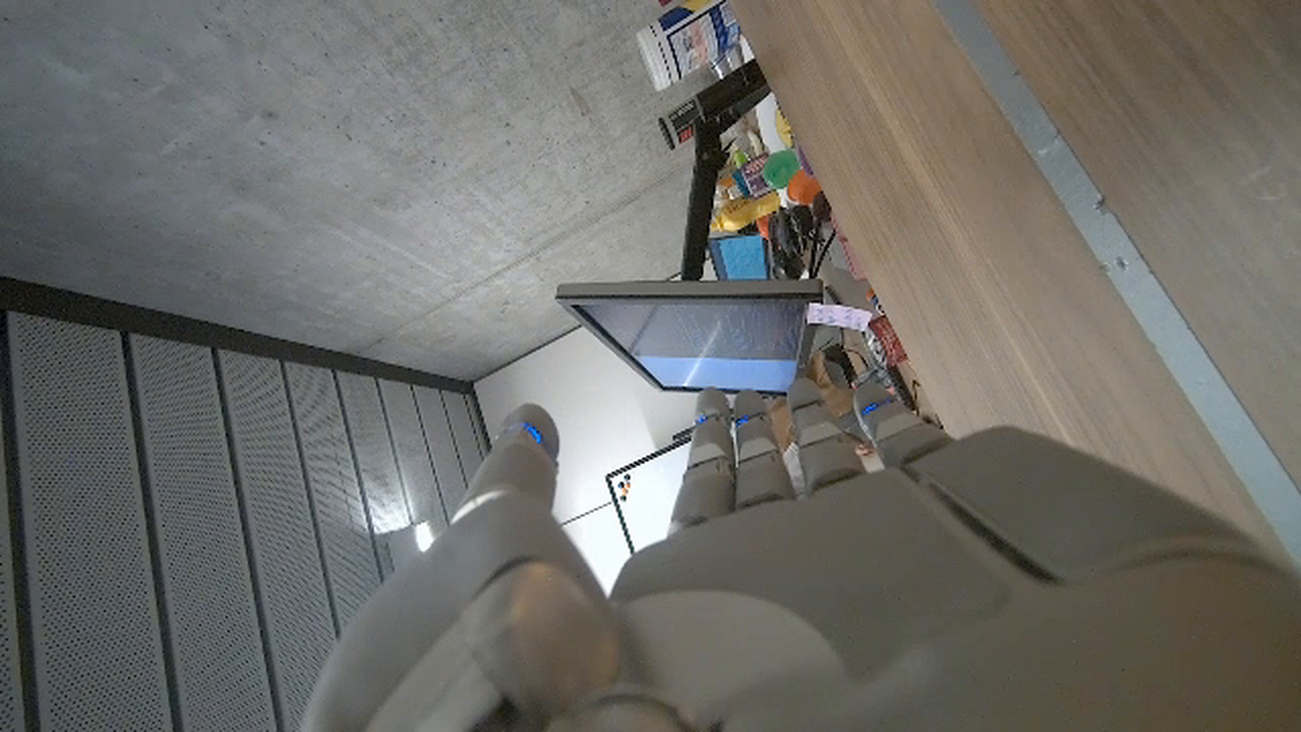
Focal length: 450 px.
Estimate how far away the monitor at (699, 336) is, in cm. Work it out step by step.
Physical size ≈ 35.8 cm
Endpoints: (596, 336), (810, 336)
Apparent size = 810 - 596 = 214 px
Depth = focal length * physical size / apparent size = 450 * 35.8 / 214 = 75.3 cm
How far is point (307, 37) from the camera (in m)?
0.838
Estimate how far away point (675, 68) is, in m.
0.908
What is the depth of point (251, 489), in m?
1.299
